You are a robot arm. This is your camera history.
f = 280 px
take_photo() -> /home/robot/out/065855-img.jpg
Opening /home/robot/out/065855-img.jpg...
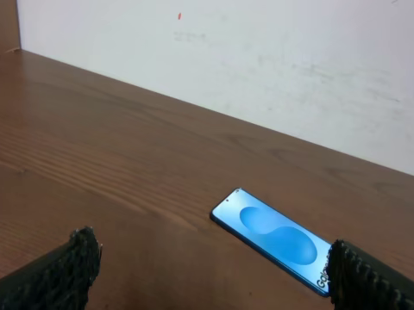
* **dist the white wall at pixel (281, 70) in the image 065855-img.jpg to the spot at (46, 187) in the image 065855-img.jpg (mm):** 452
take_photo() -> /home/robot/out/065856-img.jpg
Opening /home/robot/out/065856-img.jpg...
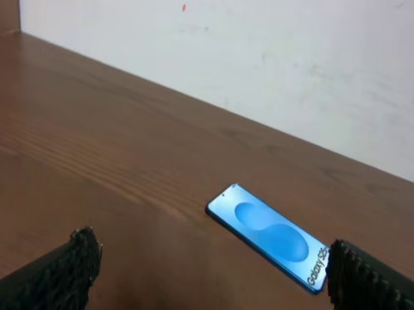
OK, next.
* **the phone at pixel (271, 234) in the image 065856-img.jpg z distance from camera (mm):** 336
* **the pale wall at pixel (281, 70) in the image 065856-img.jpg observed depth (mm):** 554
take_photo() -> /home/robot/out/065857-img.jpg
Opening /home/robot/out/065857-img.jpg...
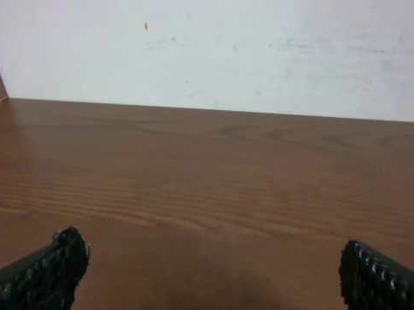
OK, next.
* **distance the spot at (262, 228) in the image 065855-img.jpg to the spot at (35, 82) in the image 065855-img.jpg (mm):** 486
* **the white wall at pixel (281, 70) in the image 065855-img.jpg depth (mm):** 552
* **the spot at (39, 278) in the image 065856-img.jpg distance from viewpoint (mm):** 72
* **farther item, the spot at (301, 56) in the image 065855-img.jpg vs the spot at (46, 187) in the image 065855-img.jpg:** spot at (301, 56) in the image 065855-img.jpg
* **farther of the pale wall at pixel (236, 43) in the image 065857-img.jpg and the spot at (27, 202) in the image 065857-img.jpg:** pale wall at pixel (236, 43) in the image 065857-img.jpg
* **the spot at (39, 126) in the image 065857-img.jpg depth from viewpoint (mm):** 543
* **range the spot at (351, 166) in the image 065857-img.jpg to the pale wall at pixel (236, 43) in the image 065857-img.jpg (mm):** 310
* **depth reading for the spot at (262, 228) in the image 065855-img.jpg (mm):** 339
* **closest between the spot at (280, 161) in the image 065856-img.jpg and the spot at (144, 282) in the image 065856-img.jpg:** spot at (144, 282) in the image 065856-img.jpg
